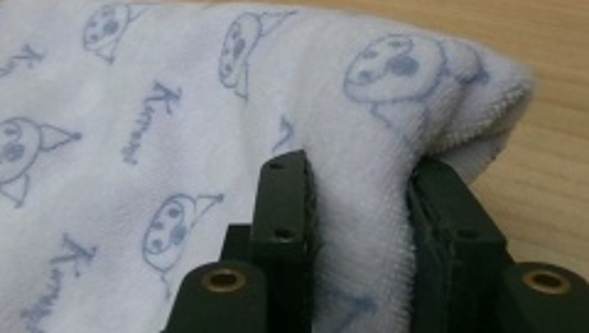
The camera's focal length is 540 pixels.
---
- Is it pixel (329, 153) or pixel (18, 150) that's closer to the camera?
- Pixel (329, 153) is in front.
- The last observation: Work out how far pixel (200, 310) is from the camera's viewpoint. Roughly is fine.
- 6 centimetres.
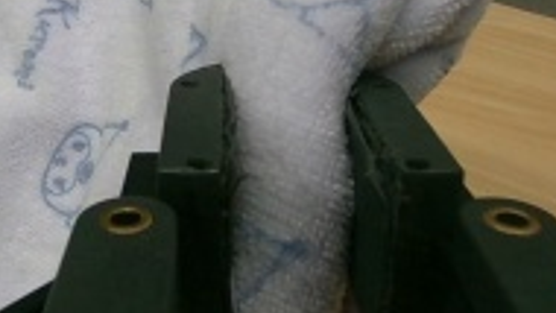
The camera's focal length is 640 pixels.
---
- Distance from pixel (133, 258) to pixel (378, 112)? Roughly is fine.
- Roughly 4 centimetres in a straight line.
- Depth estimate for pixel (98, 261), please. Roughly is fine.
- About 6 centimetres.
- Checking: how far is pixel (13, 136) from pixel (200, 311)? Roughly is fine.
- ~6 centimetres
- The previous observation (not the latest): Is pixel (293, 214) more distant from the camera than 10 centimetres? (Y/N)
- N
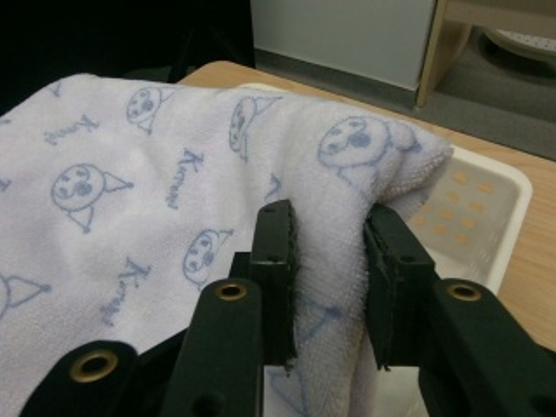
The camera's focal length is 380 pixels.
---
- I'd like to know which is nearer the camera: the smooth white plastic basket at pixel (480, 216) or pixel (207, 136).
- It's pixel (207, 136).
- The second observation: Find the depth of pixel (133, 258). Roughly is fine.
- Pixel (133, 258) sits about 6 centimetres away.
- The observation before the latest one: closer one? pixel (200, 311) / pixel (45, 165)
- Pixel (200, 311) is closer.
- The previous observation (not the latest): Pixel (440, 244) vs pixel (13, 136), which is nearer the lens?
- Pixel (440, 244), it seems.
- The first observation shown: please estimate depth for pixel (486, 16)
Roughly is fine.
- About 18 centimetres from the camera.
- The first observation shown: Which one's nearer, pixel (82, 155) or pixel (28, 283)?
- That would be pixel (28, 283).
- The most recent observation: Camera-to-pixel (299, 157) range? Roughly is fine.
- Around 10 centimetres.
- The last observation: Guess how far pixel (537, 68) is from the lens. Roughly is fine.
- Depth: 148 centimetres.
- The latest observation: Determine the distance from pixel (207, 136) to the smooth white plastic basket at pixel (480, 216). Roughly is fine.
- Just about 18 centimetres.
